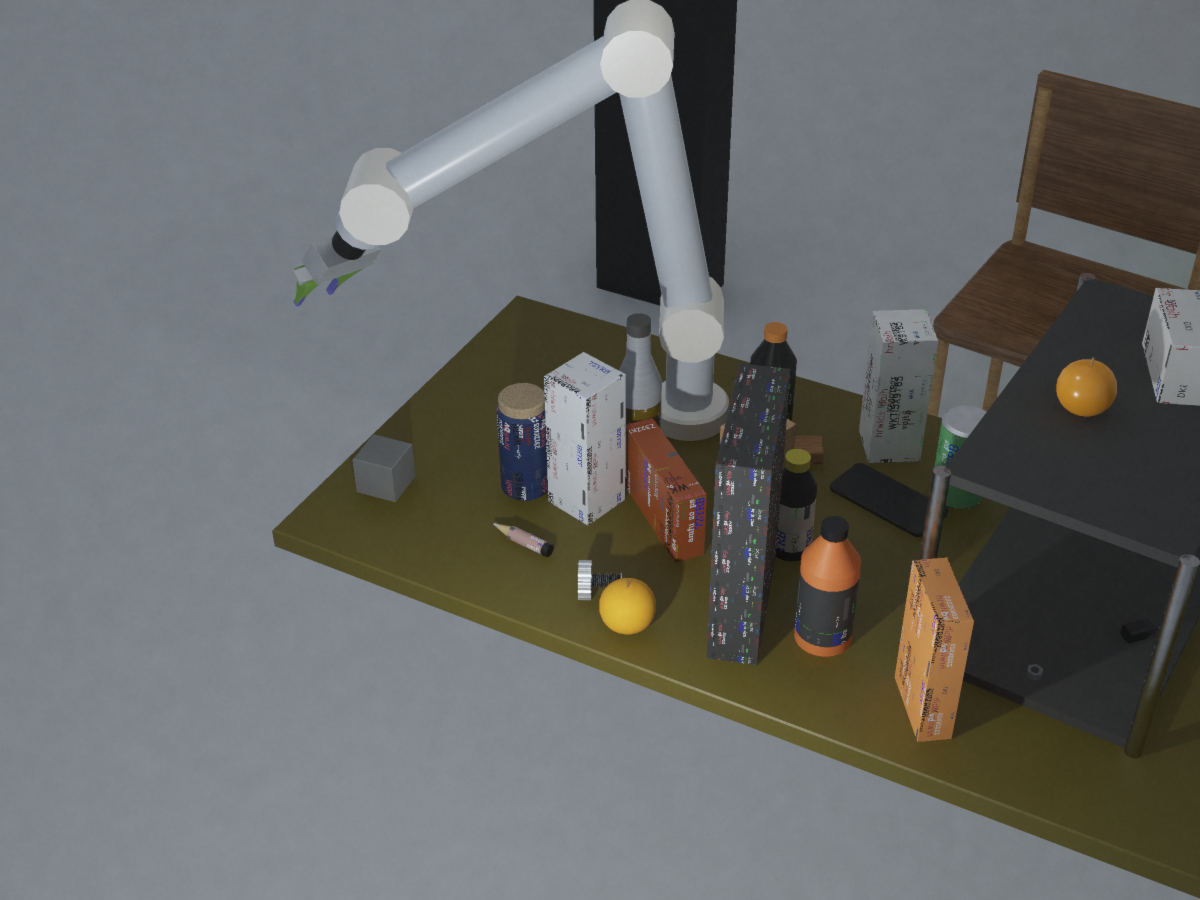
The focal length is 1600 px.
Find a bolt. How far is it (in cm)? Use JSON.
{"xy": [591, 579], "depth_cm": 189.8}
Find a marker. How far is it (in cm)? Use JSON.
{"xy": [526, 539], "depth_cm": 197.8}
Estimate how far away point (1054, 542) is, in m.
1.969
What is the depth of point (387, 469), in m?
2.028
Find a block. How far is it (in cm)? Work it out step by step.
Position in the image: (384, 468)
Endpoints: (353, 460), (415, 475)
Size in pixels = sqrt((415 - 353)^2 + (475 - 460)^2) = 64 px
Real size ≈ 8.5 cm
Depth = focal length * real size / size in pixels = 1600 * 8.5 / 64 = 212.5 cm
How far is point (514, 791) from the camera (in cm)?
286.4
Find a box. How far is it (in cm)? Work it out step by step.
Position in the image: (897, 385)
Endpoints: (889, 461), (907, 310)
Size in pixels = sqrt((907 - 889)^2 + (461 - 310)^2) = 152 px
Real size ≈ 20.7 cm
Depth = focal length * real size / size in pixels = 1600 * 20.7 / 152 = 217.9 cm
